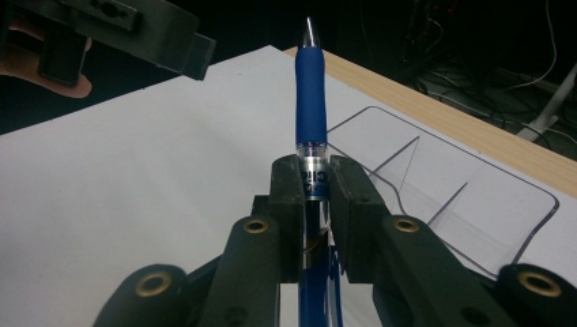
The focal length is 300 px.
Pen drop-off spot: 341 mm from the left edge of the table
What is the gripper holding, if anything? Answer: The gripper is holding a blue pen.
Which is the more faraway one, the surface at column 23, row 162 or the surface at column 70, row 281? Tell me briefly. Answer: The surface at column 23, row 162 is deeper.
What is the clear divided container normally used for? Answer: Storing and sorting small items
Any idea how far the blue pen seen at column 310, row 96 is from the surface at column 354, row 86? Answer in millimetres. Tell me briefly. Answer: Estimated: 423 mm.
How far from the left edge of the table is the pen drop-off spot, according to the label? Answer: The label puts the pen drop-off spot 341 mm from the left edge of the table.
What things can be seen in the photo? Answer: There is a blue pen, a black gripper, a clear plastic container with dividers, a white surface with a wooden edge, some cables, and part of a hand near a dark device.
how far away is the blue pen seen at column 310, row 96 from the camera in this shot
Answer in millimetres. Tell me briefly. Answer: Around 90 mm.
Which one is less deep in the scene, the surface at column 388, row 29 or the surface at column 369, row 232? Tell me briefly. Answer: The surface at column 369, row 232 is closer to the camera.
